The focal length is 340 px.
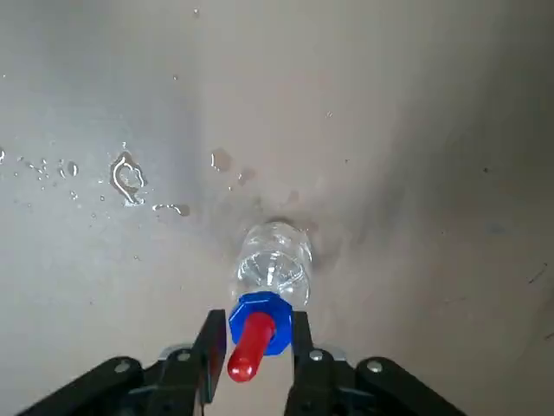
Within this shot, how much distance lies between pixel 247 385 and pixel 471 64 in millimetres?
325

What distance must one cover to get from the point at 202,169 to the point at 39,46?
152 millimetres

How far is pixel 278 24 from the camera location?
23.3cm

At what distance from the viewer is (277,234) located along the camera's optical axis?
0.832 feet

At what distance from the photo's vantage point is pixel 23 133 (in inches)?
10.65

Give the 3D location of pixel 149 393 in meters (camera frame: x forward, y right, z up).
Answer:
(0.088, -0.034, -0.049)

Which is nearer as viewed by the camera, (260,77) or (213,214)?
(260,77)

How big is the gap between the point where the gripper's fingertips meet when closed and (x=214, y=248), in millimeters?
137

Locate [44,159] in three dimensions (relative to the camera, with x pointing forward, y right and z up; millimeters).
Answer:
(275, -194, 41)

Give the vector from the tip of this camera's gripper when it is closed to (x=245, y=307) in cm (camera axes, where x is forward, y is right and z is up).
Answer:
(1.7, -0.8, 0.4)

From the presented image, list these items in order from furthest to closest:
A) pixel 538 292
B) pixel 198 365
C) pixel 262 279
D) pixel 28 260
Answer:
pixel 28 260
pixel 538 292
pixel 262 279
pixel 198 365

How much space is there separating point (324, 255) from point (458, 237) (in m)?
0.106

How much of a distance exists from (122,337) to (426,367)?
11.04 inches

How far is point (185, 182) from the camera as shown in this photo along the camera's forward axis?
0.885ft

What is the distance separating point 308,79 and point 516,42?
0.140 m

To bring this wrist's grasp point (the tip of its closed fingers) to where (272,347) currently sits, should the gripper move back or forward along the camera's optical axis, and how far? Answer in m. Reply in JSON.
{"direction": "forward", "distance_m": 0.019}

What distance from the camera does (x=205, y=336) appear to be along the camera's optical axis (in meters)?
0.124

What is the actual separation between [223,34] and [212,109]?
0.053 m

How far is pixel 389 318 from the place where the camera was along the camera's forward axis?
0.286m

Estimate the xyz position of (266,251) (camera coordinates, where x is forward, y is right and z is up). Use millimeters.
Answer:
(219, -8, -28)

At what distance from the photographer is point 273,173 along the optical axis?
0.262 meters

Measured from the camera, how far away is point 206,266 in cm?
28.8

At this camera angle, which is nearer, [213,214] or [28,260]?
[213,214]

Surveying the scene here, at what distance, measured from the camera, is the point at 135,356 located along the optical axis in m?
0.320

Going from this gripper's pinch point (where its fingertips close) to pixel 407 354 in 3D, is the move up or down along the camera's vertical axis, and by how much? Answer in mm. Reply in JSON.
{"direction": "down", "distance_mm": 73}

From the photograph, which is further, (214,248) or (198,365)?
(214,248)

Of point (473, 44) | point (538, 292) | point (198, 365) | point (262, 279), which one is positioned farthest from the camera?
point (538, 292)
